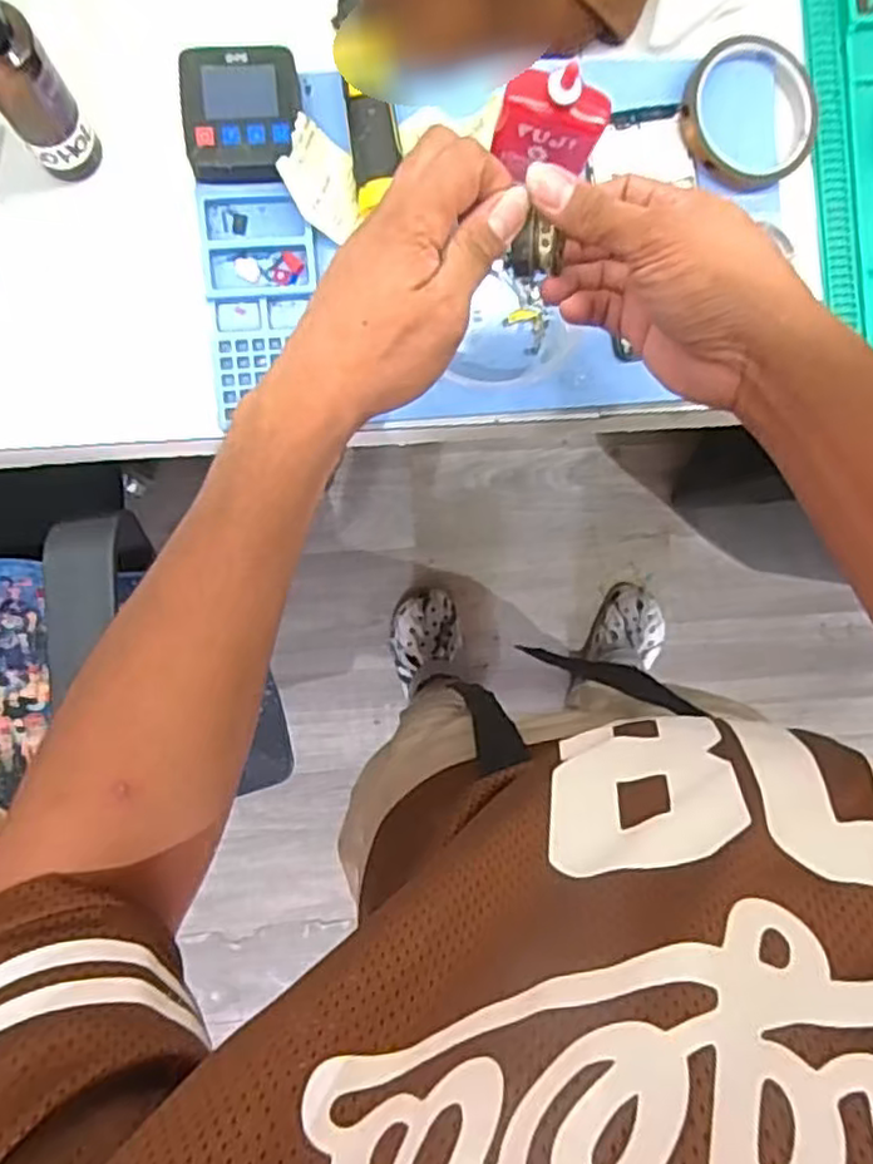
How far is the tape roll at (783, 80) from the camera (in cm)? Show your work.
Endpoints: (748, 34), (748, 193)
True size: about 10.2 cm
Size in the image = 193 - 34 = 159 px
Focal length: about 790 px
Depth = focal length * true size / size in the image = 790 * 10.2 / 159 = 50.7 cm
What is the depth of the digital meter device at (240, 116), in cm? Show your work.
Endpoints: (240, 47), (240, 184)
True size: about 8.2 cm
Size in the image = 184 - 47 = 137 px
Depth = focal length * true size / size in the image = 790 * 8.2 / 137 = 47.3 cm
